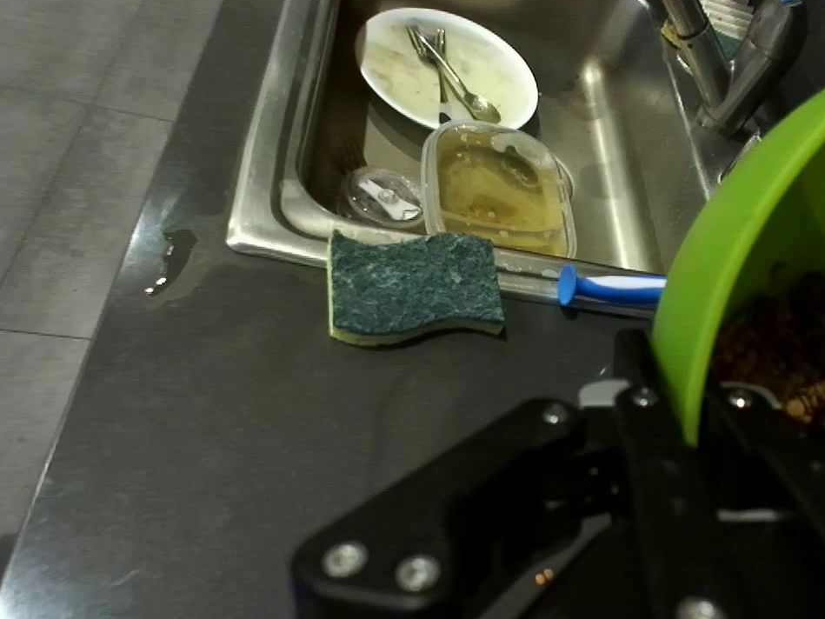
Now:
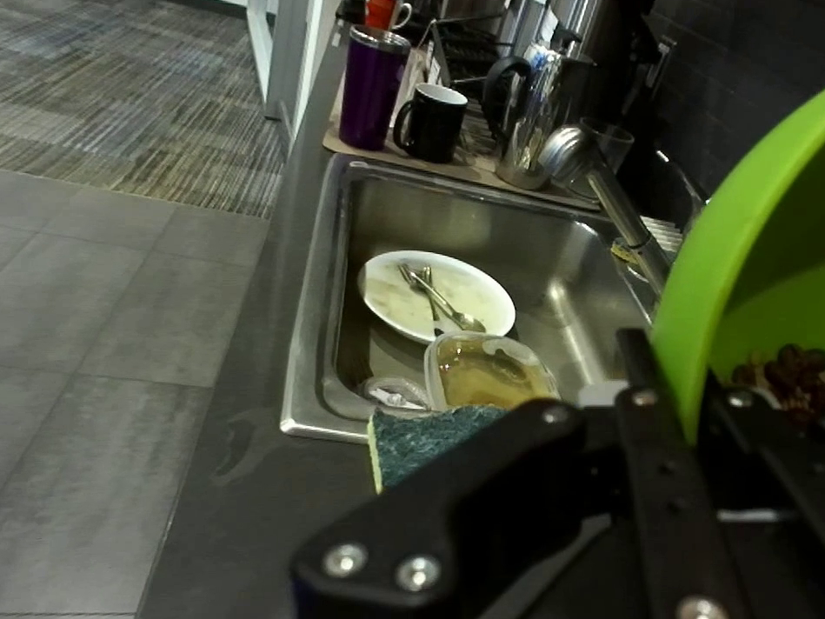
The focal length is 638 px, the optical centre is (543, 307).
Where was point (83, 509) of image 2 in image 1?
[112, 247]
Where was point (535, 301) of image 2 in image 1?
[565, 83]
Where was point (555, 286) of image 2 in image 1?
[591, 67]
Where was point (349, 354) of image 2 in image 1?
[338, 133]
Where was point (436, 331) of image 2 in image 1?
[442, 117]
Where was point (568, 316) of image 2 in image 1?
[600, 107]
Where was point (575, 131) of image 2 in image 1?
out of view
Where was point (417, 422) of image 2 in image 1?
[383, 249]
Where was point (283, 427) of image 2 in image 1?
[230, 241]
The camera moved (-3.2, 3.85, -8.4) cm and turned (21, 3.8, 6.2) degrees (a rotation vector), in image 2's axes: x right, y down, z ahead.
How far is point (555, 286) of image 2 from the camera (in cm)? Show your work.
In image 1: (591, 67)
Lens distortion: small
Corrected for the turn = (591, 67) rotated by (-21, -3.8, -6.2) degrees = (534, 310)
Disparity in y = 310 − 286 = 24 px
Pixels from centre = 310 − 307 = 3 px
Depth = (focal length × move down − pixels from centre × move ahead) ÷ disparity = (638 × 3.85 − 3 × (-8.4)) ÷ 24 = (2456.3 − (-25.2)) ÷ 24 = 2481.5 ÷ 24 = 103.4 cm
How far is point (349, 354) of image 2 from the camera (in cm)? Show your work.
In image 1: (338, 133)
Lens distortion: small
Corrected for the turn = (338, 133) rotated by (-21, -3.8, -6.2) degrees = (291, 395)
Disparity in x = 291 − 349 = -58 px
Pixels from centre = 291 − 543 = -252 px
Depth = (focal length × move right − pixels from centre × move ahead) ÷ disparity = (638 × (-3.2) − (-252) × (-8.4)) ÷ (-58) = (-2041.6 − 2116.8) ÷ (-58) = -4158.4 ÷ (-58) = 71.7 cm
